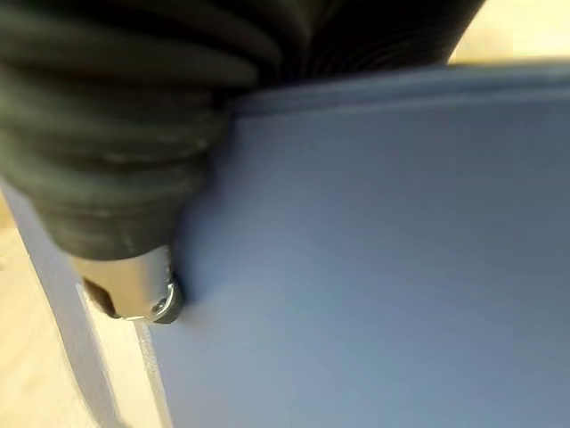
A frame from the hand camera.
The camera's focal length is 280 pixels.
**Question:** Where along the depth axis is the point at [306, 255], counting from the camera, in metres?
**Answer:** About 0.090 metres

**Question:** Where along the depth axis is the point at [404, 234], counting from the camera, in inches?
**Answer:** About 3.0 inches

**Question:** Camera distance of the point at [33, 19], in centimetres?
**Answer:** About 4.9 centimetres

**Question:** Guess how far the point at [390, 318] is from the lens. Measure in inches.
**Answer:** About 3.4 inches

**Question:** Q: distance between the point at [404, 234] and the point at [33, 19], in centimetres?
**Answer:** About 9.2 centimetres

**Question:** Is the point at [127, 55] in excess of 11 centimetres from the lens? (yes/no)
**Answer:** No

